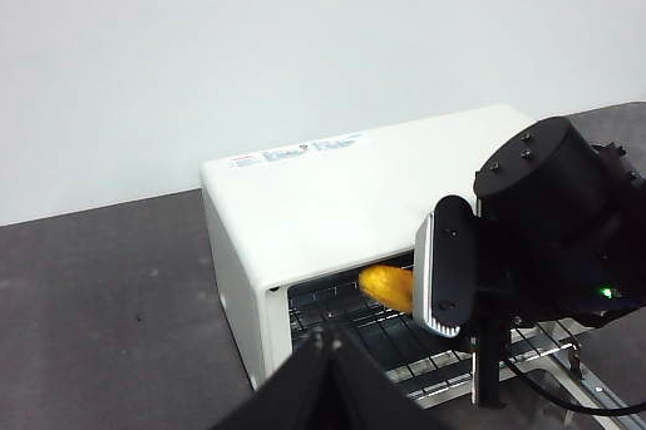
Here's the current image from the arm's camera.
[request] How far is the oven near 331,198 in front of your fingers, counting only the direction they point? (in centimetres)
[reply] 36.4
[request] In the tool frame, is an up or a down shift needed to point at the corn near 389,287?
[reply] down
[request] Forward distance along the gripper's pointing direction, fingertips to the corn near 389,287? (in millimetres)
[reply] 216
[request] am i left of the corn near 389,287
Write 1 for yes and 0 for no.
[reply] 1
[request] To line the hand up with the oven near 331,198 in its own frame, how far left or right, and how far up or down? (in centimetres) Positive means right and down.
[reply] [0.2, 7.5]
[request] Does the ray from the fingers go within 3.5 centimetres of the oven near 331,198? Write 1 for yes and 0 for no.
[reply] 0
